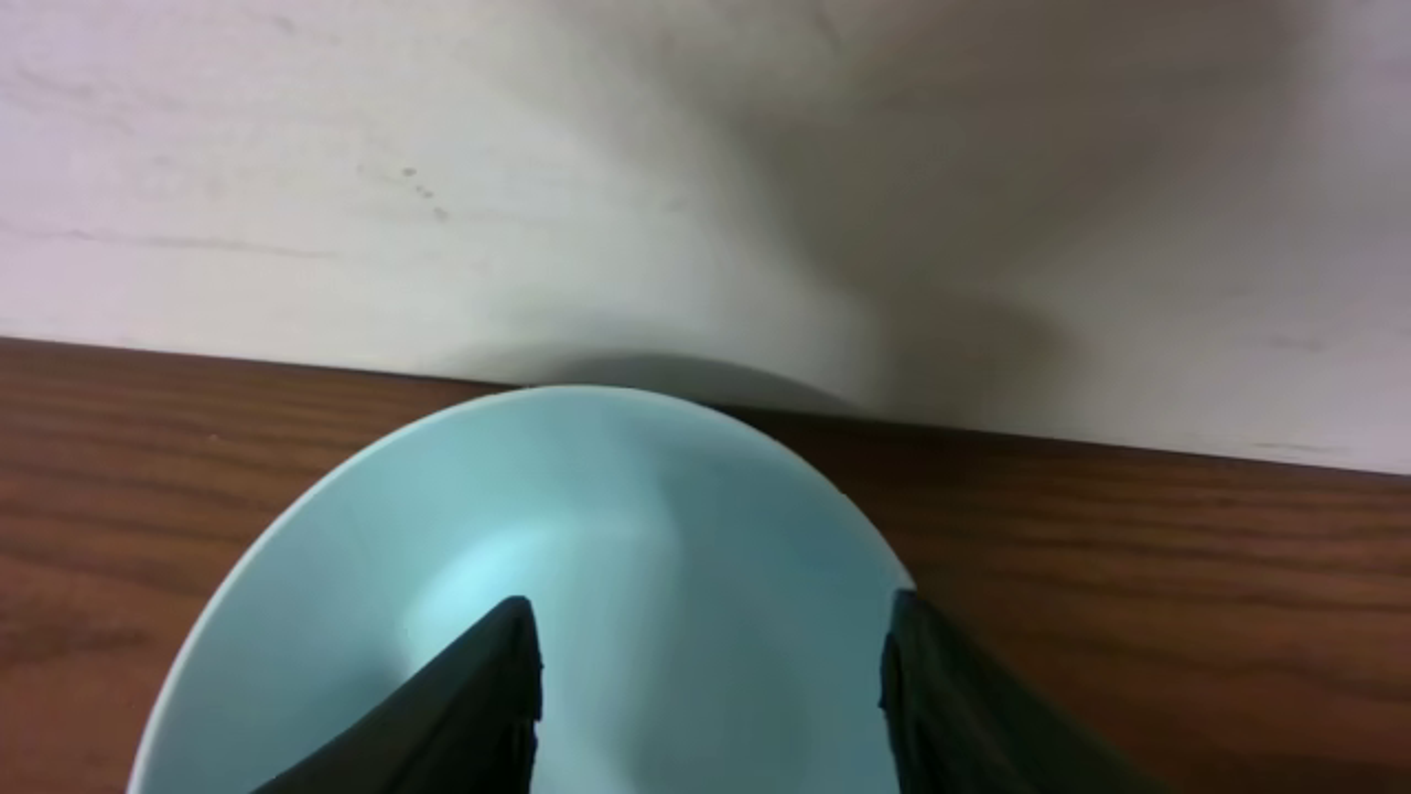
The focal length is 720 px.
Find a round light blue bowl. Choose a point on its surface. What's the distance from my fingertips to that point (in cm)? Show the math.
Where the fingertips would meet: pixel (697, 656), depth: about 9.5 cm
Round light blue bowl: pixel (596, 499), depth: about 15.5 cm
Forward = object depth - fingertip depth = 15.5 - 9.5 = 6.0 cm
Right of the fingertips: about -2.2 cm
Down from the fingertips: about -1.2 cm
Distance = sqrt(forward^2 + right^2 + down^2) = sqrt(6.0^2 + (-2.2)^2 + (-1.2)^2) = 6.5 cm
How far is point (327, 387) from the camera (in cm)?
17.5
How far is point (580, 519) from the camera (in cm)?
15.7
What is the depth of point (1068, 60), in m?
0.08
